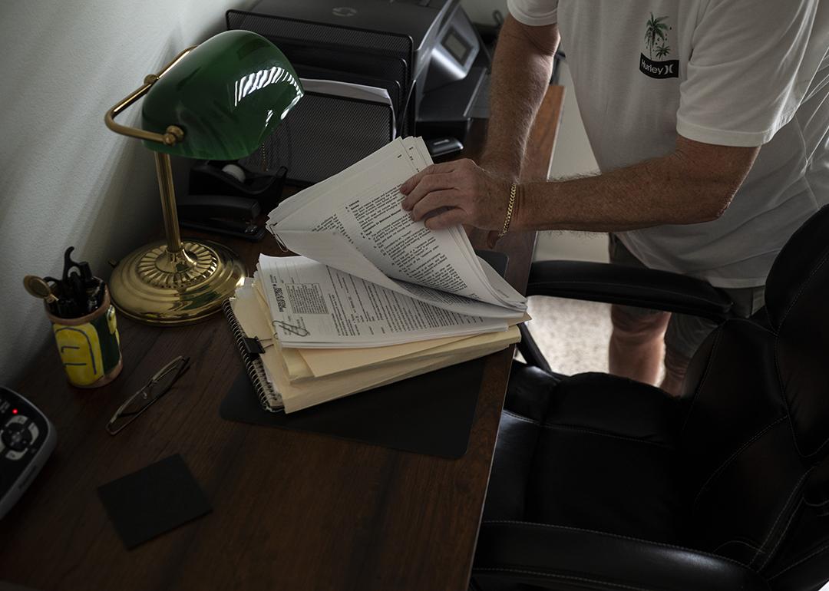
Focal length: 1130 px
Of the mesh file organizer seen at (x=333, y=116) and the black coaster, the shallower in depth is the black coaster.
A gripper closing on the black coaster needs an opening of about 8 centimetres.
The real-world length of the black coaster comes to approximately 12 centimetres.
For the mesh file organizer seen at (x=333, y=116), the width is 33 centimetres.
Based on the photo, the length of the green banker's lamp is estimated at 40 centimetres.
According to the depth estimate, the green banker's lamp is 145 centimetres from the camera.
